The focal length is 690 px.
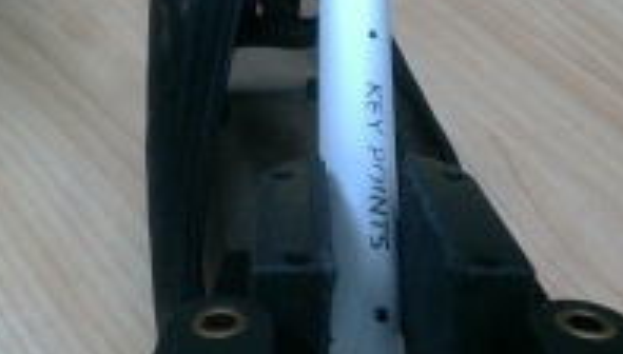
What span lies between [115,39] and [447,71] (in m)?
0.128

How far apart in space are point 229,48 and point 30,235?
9.7 centimetres

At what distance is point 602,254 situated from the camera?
0.229 m

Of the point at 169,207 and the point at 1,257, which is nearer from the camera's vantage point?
the point at 169,207

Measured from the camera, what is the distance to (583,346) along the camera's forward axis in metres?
0.069

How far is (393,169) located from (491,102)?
0.522 ft

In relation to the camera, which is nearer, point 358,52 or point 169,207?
point 358,52

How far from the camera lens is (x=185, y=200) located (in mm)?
151

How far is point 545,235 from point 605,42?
3.80 inches

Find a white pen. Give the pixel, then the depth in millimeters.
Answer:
(352,45), 119 millimeters

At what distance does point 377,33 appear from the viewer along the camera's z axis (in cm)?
12.3

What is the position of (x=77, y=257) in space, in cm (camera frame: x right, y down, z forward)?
(-7.4, 2.5, 21.4)

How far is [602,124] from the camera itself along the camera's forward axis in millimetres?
257

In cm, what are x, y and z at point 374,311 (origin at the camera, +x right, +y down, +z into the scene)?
(0.9, 1.9, 9.6)

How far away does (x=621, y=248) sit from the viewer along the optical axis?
230 mm

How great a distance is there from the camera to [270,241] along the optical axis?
0.267ft

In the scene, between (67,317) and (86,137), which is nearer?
(67,317)

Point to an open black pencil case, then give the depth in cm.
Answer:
(188, 105), 16.4 cm

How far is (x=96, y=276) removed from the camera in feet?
0.694
